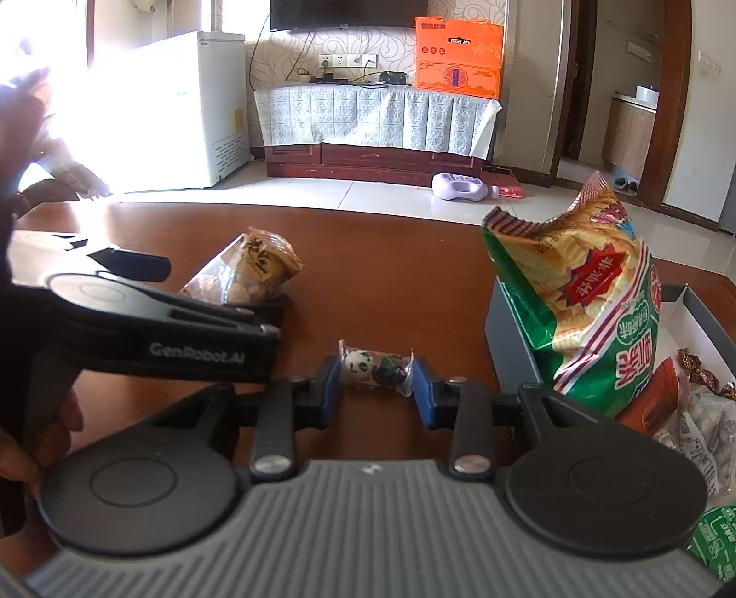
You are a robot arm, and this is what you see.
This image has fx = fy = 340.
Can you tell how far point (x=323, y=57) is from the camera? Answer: The depth is 174.7 cm.
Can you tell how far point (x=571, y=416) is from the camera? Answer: The depth is 7.2 cm.
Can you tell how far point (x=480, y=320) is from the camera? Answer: The depth is 21.5 cm.
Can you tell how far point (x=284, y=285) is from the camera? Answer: The depth is 24.0 cm.
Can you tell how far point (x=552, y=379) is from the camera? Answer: The depth is 12.6 cm.
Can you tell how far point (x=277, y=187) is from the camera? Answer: The depth is 167.1 cm.
